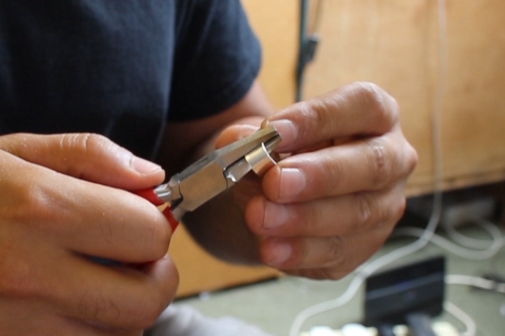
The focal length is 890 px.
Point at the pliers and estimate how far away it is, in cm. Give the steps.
Location: (214, 175)
Edges: (157, 205), (280, 136)
Size in pixels = √((280 − 157)² + (205 − 136)²) = 141 px
Real size ≈ 5.0 cm
Distance from the camera = focal length × real size ÷ size in pixels = 890 × 5.0 ÷ 141 = 31.6 cm
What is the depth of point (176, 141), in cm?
45.0
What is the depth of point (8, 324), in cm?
28.8
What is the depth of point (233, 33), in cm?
43.1
